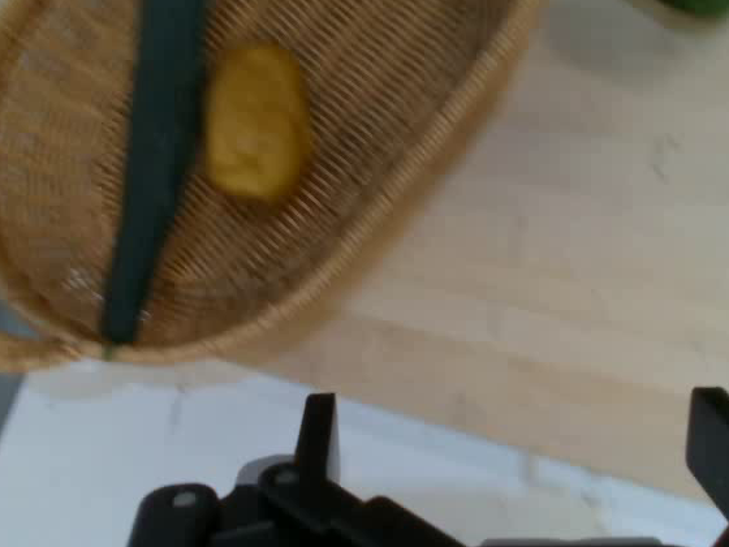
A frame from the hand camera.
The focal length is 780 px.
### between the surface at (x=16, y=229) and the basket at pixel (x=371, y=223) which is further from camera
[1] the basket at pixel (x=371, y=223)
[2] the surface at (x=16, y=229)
[2] the surface at (x=16, y=229)

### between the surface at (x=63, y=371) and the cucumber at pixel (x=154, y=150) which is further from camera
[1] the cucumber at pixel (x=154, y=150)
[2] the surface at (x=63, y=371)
[2] the surface at (x=63, y=371)

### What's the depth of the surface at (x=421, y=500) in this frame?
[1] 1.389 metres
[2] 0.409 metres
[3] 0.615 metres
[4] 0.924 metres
[2] 0.409 metres

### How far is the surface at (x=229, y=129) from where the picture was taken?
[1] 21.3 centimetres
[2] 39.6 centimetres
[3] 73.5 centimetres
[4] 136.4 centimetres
[2] 39.6 centimetres

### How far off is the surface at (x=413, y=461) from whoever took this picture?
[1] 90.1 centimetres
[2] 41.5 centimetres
[2] 41.5 centimetres

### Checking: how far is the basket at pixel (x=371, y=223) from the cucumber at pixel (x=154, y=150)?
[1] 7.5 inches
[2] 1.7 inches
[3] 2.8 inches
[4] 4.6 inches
[4] 4.6 inches

